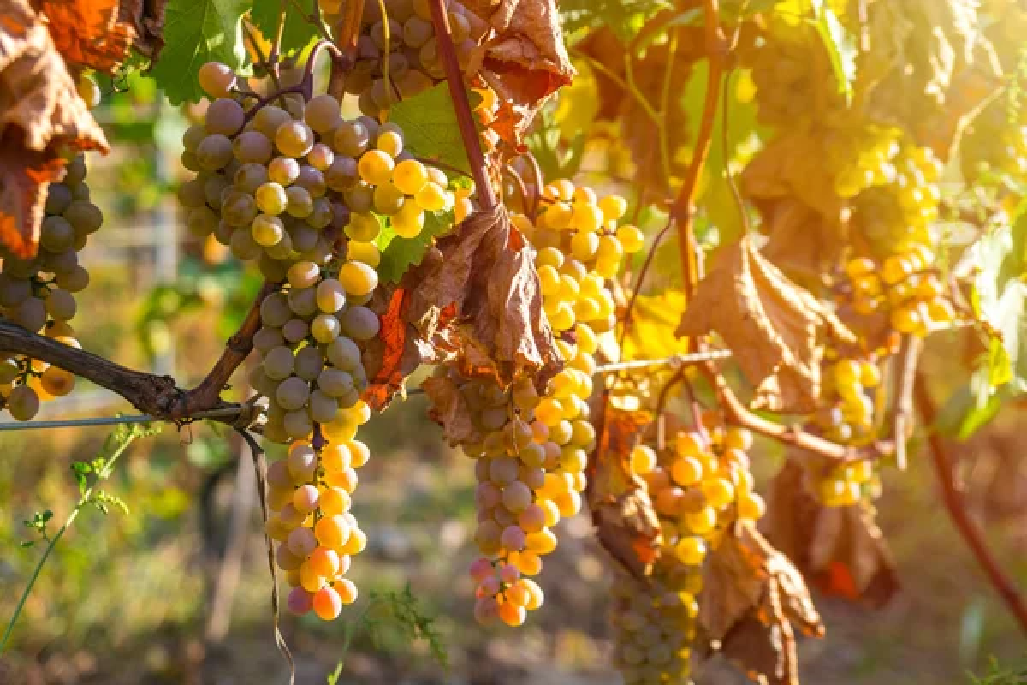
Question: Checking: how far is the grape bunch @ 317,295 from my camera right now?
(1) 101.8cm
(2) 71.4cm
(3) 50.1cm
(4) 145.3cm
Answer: 2

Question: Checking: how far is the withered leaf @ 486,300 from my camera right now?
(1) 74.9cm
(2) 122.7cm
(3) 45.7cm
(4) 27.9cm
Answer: 1

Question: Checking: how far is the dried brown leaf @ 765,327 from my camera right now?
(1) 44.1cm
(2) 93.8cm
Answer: 2

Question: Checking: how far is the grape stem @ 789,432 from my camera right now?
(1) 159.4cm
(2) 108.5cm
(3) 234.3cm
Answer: 2

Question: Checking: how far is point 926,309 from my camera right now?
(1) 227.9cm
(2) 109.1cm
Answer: 2

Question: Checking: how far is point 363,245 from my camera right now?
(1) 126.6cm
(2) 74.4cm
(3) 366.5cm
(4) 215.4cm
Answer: 2

